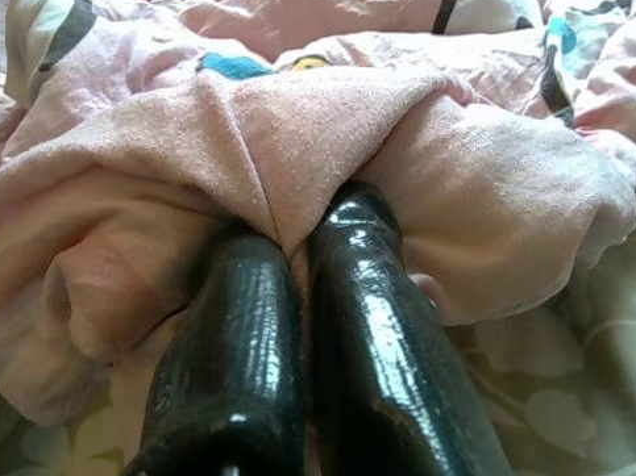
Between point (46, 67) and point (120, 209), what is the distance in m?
0.13

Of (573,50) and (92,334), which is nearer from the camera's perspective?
(92,334)

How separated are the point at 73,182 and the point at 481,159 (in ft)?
0.27

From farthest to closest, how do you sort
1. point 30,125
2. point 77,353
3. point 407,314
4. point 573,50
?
point 573,50 > point 30,125 > point 77,353 > point 407,314

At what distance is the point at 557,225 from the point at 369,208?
41 mm

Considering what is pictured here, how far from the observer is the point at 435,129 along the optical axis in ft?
0.36

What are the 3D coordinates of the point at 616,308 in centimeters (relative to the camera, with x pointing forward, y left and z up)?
(25.4, -13.8, -3.3)

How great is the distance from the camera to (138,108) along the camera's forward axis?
0.10 meters

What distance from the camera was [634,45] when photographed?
284 mm

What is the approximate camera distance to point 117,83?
203mm

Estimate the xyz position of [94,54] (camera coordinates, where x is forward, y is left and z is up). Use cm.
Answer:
(20.2, 8.9, 7.3)

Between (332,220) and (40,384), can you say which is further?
(40,384)

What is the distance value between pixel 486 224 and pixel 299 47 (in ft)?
0.82

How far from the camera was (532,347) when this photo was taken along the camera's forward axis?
0.24 metres

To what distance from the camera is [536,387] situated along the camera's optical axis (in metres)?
0.23

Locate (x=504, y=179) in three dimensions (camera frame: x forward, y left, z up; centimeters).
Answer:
(10.9, -3.7, 1.2)

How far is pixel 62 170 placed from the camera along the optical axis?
0.329ft

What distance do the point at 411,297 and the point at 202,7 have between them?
0.32 meters

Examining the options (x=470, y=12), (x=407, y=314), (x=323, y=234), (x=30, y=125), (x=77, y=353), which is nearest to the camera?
(x=407, y=314)

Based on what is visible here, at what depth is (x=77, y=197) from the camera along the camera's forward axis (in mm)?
101

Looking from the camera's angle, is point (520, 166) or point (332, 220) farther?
point (520, 166)

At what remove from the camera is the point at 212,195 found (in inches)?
3.55

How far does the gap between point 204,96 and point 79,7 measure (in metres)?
0.16
